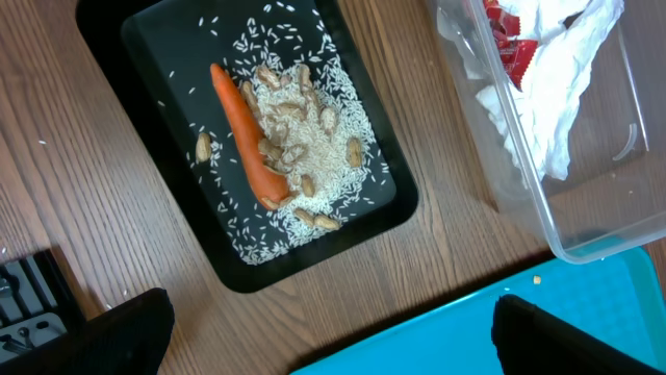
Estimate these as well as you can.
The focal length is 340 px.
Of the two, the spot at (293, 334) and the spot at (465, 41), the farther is the spot at (293, 334).
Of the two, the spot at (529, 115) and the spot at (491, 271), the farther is the spot at (491, 271).
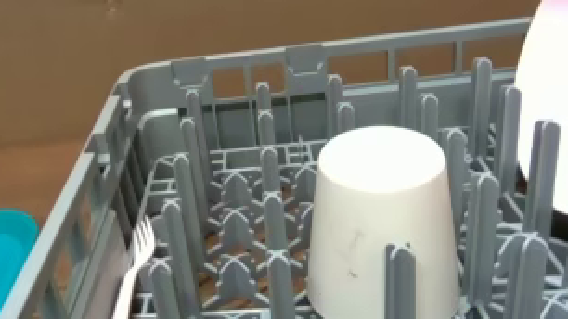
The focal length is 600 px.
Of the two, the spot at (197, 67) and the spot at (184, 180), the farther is the spot at (197, 67).
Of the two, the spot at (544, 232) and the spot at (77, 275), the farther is the spot at (544, 232).
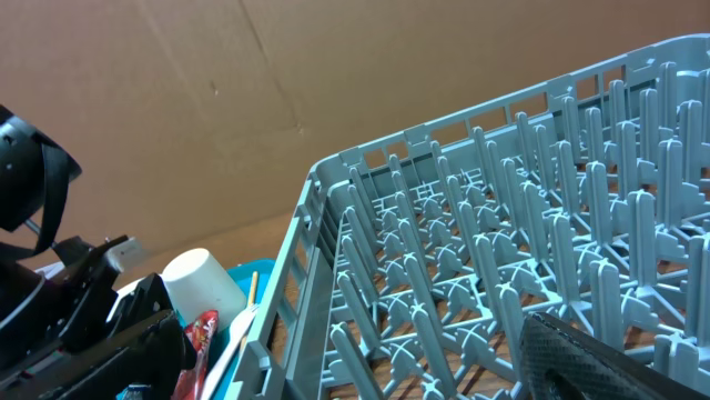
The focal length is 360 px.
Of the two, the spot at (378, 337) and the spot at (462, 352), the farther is the spot at (378, 337).
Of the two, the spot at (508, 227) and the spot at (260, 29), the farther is the spot at (260, 29).
